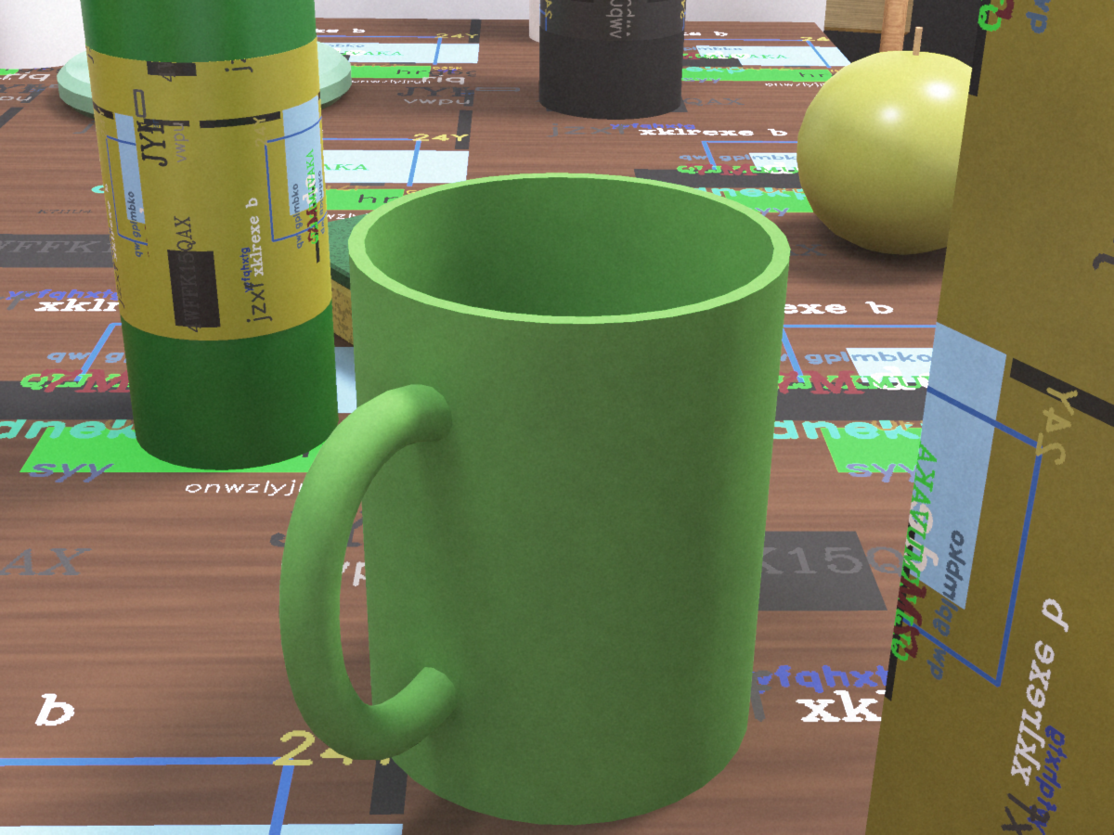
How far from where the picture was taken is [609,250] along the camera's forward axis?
320 mm

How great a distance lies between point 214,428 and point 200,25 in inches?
4.36

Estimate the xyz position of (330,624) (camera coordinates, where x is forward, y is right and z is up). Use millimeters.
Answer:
(244, -37, -34)

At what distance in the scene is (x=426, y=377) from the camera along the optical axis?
10.05 inches

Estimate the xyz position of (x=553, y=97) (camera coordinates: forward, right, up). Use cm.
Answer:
(76.7, -0.2, 16.6)

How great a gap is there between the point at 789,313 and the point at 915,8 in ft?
13.062

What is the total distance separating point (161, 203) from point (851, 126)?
0.891 feet

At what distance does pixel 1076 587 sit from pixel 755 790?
0.111 m

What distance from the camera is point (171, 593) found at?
36.1 centimetres

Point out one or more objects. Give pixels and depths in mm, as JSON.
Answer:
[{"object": "mug", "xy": [547, 493], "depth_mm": 257}]

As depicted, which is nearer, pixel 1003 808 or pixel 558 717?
pixel 1003 808

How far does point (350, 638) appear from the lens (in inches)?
13.58

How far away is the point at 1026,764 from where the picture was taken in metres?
0.223

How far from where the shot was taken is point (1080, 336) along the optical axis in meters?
0.196

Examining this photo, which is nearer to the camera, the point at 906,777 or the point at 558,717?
the point at 906,777

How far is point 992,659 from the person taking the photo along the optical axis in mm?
225

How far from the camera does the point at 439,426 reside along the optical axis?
25.4 centimetres

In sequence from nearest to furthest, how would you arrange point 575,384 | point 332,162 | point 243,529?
point 575,384 → point 243,529 → point 332,162
